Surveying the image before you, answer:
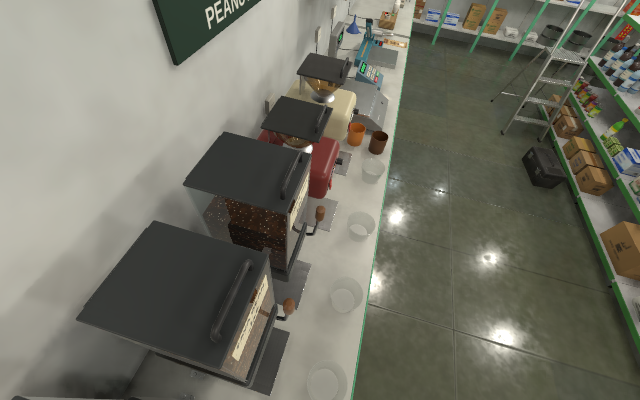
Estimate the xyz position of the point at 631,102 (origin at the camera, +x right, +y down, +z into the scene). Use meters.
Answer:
(2.758, -0.863, 2.400)

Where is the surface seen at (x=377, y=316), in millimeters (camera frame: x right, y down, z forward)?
(374, 758, 1763)

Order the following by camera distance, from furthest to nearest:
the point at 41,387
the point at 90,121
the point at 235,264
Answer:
1. the point at 41,387
2. the point at 90,121
3. the point at 235,264

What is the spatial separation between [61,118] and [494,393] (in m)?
2.195

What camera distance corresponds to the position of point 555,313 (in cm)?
188.6

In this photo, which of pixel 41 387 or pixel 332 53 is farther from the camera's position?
pixel 332 53

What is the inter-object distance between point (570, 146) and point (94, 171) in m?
3.741

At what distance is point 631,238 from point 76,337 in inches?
120.67

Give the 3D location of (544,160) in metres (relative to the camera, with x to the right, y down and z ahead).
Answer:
(2.159, -0.380, 2.608)

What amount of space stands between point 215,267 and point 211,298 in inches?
1.78

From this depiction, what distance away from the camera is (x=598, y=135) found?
2.557m

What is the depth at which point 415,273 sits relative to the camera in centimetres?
197.0

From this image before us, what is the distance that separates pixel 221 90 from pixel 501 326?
2141 millimetres

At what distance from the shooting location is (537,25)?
165.88 inches

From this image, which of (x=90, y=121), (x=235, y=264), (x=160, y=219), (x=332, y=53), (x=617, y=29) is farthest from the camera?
(x=617, y=29)

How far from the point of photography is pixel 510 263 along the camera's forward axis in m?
2.094

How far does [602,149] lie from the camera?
2436mm

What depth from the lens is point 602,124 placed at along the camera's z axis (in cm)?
268.2

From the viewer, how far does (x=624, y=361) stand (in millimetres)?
1737

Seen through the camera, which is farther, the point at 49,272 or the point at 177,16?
the point at 177,16

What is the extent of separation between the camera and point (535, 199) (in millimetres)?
2532

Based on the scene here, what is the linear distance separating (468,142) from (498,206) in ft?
2.828

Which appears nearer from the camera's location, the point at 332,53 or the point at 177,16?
the point at 177,16
